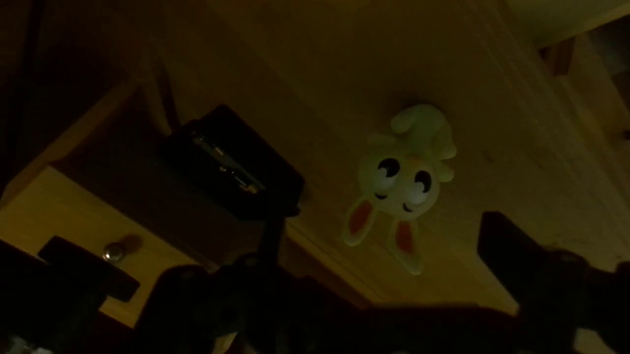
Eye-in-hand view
> How far away does the black box at 236,162 sit from the point where this was shot (inches)?
Approximately 16.6 inches
> I need to know which is nearer the camera, the surface at 573,333 or the surface at 374,47.
The surface at 573,333
> Need the farther of the bunny at 406,172 and the surface at 28,237 from the camera.
The surface at 28,237
> Relative to the camera, is the surface at 110,155 nearer than the surface at 398,27? Answer yes or no.
No
> I need to know if the surface at 542,131 is closer than 20 inches to the camera. Answer yes or no.
Yes
> Depth reading at the surface at 142,265 (inches)?
Approximately 15.5 inches
> Taking depth into account, what's the distance between the black box at 236,162 and the bunny at 406,172 (inches)?
Approximately 9.5 inches
